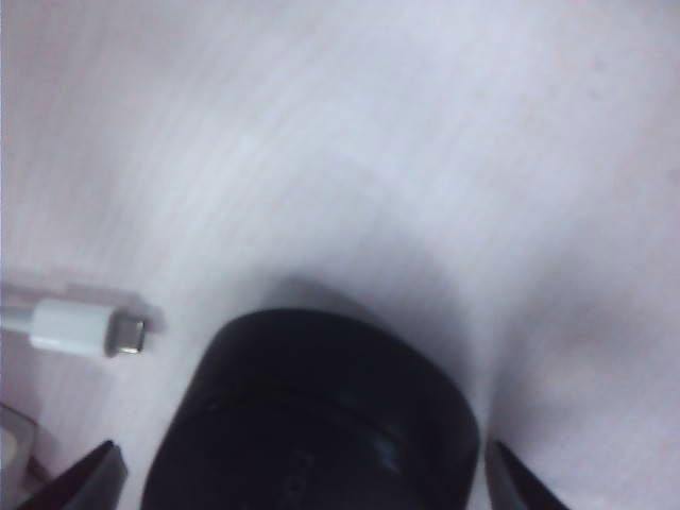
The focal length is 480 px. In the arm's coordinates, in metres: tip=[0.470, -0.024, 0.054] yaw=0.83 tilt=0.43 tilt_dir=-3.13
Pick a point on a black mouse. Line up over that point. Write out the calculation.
Black mouse: pixel (313, 419)
Where the gripper would land: (301, 449)
Offset right in the picture ≈ 0.007 m
Offset up in the picture ≈ 0.015 m
Picture right, in the arm's axes = (cos(yaw), sin(yaw)) = (cos(0.83), sin(0.83)) = (0.675, 0.738)
Picture up, in the arm's axes = (-sin(yaw), cos(yaw)) = (-0.738, 0.675)
Move = offset right × picture right + offset up × picture up = 0.007 × (0.675, 0.738) + 0.015 × (-0.738, 0.675) = (-0.006, 0.015) m
Target = tip + move = (0.470, -0.024) + (-0.006, 0.015) = (0.464, -0.009) m
Distance to move = √((-0.006)² + 0.015²) = 0.016 m
Already lined up (within 0.02 m)? 0.016 < 0.02, so yes
